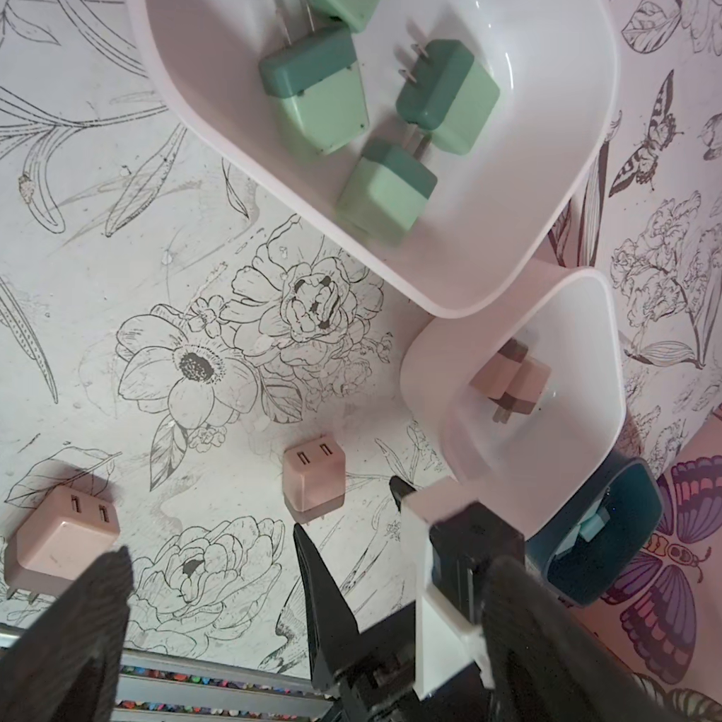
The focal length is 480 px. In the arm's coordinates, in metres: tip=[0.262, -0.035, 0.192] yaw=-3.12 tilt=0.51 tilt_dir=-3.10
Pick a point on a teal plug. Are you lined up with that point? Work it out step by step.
Teal plug: at (312, 72)
Spot straight below the gripper: (131, 271)
Gap right in the picture: about 0.087 m
Gap up in the picture: about 0.084 m
Picture right, in the arm's axes = (cos(yaw), sin(yaw)) = (cos(-3.12), sin(-3.12)) = (-1.000, -0.022)
Picture up, in the arm's axes = (-sin(yaw), cos(yaw)) = (0.022, -1.000)
Move = gap right * picture right + gap up * picture up = 0.087 * (-1.000, -0.022) + 0.084 * (0.022, -1.000) = (-0.085, -0.086) m
Target = tip + move = (0.262, -0.035) + (-0.085, -0.086) = (0.177, -0.121) m
Distance to move = sqrt((-0.085)^2 + (-0.086)^2) = 0.121 m
Lined up (within 0.02 m)? 0.121 >= 0.02, so no
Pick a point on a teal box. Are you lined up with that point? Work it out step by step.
Teal box: at (448, 102)
Spot straight below the gripper: (131, 271)
Gap right in the picture: about 0.170 m
Gap up in the picture: about 0.069 m
Picture right, in the arm's axes = (cos(yaw), sin(yaw)) = (cos(-3.12), sin(-3.12)) = (-1.000, -0.022)
Picture up, in the arm's axes = (-sin(yaw), cos(yaw)) = (0.022, -1.000)
Move = gap right * picture right + gap up * picture up = 0.170 * (-1.000, -0.022) + 0.069 * (0.022, -1.000) = (-0.168, -0.073) m
Target = tip + move = (0.262, -0.035) + (-0.168, -0.073) = (0.094, -0.108) m
Distance to move = sqrt((-0.168)^2 + (-0.073)^2) = 0.183 m
Lined up (within 0.02 m)? 0.183 >= 0.02, so no
